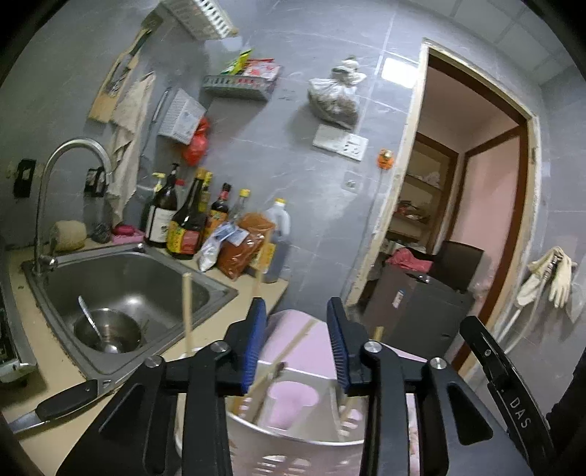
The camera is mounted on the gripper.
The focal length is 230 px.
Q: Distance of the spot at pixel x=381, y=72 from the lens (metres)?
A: ~0.616m
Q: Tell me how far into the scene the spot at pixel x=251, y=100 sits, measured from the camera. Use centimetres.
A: ~70.8cm
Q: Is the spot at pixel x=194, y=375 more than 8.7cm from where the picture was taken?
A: No
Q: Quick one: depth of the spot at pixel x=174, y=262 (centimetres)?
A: ~55.8cm
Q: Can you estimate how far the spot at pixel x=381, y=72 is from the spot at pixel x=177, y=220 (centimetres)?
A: ~89.1cm
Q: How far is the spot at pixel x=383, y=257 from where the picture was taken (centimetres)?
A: ~189.3cm
